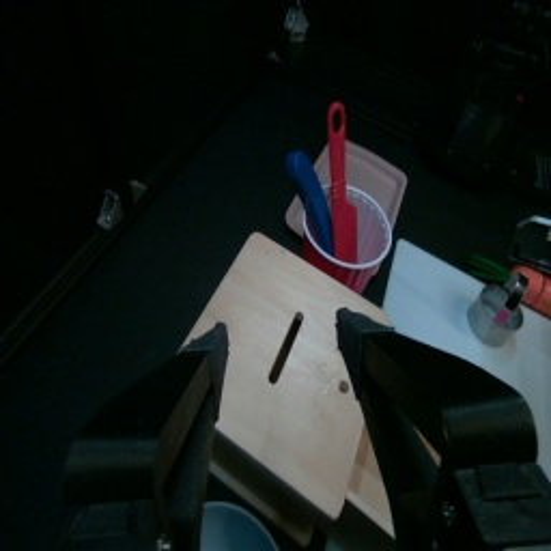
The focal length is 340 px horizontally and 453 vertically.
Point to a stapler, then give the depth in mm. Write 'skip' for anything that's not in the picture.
skip

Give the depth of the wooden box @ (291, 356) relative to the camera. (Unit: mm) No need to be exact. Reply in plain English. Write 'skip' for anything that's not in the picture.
328 millimetres from the camera.

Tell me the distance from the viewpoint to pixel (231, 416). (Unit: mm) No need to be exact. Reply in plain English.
Somewhere near 291 millimetres.

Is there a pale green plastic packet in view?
no

